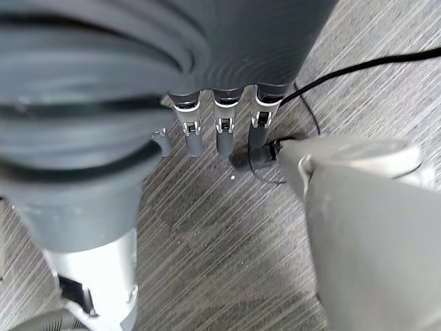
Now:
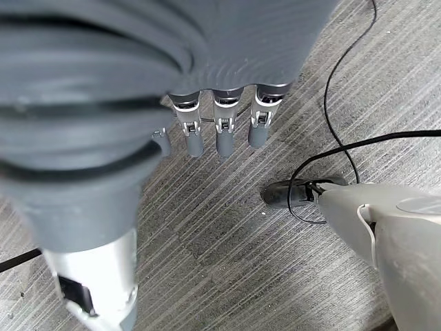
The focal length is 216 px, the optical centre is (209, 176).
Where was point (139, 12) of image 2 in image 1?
on the gripper
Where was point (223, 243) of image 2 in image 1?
[196, 210]
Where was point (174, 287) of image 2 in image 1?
[152, 256]
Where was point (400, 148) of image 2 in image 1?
[360, 102]
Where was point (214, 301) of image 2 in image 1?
[191, 264]
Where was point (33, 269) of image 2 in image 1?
[8, 253]
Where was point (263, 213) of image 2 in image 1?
[232, 177]
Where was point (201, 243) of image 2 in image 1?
[175, 212]
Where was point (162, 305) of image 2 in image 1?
[142, 273]
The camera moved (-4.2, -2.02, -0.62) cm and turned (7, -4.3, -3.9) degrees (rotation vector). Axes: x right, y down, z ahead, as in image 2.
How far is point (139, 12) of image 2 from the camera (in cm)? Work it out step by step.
Match in image 1: it moves with the camera, so can't triangulate
Depth: about 4.0 cm
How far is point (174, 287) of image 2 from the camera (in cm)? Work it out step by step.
Match in image 1: (152, 256)
Lens distortion: small
With the camera's turn undone = (152, 256) rotated by (-7, 4.3, 3.9) degrees = (160, 282)
Shift in x = 160 - 174 = -14 px
Pixels from centre = 160 - 209 = -49 px
Depth = (focal length * move right - pixels from centre * move ahead) / shift = (216 * (-4.2) - (-49) * (-0.62)) / (-14) = (-907.2 - 30.38) / (-14) = -937.58 / (-14) = 67.0 cm
